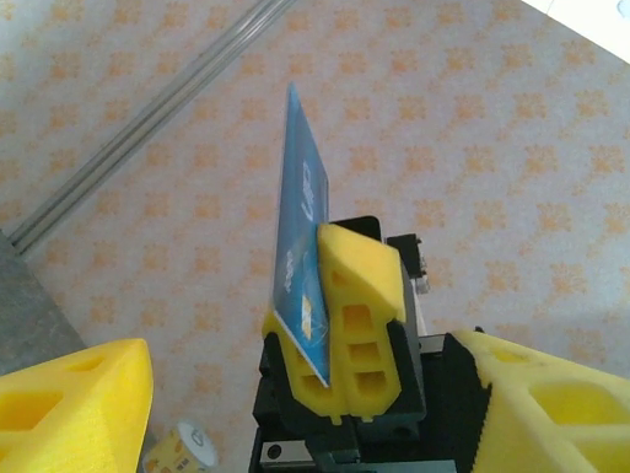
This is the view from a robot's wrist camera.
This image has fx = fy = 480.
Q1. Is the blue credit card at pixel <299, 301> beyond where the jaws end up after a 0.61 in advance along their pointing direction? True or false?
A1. True.

